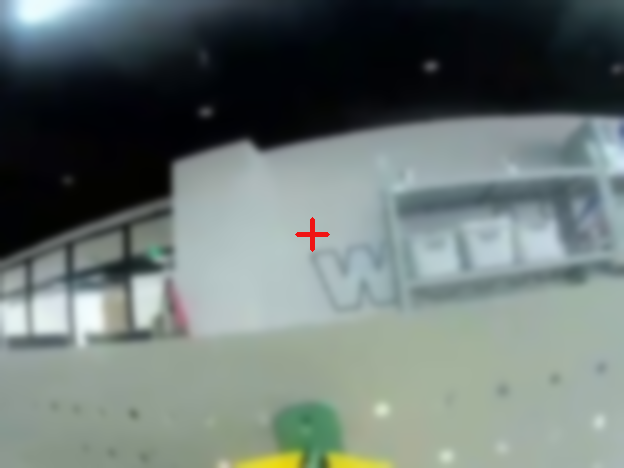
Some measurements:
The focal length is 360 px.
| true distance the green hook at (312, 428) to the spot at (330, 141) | 3.0 m. |
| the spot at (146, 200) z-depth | 3.7 m. |
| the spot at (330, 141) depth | 3.0 m. |
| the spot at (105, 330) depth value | 3.7 m. |
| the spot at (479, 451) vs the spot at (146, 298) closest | The spot at (479, 451). |
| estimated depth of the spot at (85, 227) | 4.0 m. |
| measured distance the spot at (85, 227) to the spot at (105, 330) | 1.4 m. |
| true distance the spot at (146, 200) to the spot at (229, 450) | 4.0 m. |
